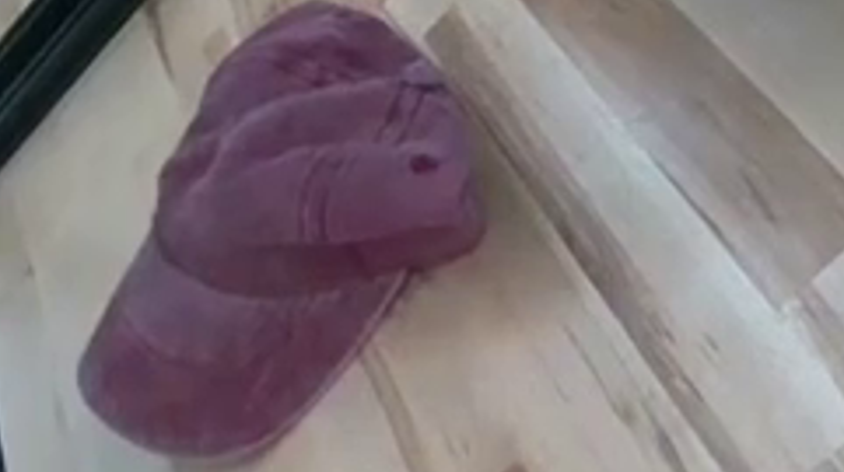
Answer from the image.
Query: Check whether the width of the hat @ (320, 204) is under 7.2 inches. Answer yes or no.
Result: Yes
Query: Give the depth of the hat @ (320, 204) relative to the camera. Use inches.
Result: Depth: 16.4 inches.
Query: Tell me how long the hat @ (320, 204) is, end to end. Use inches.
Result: It measures roughly 7.9 inches.
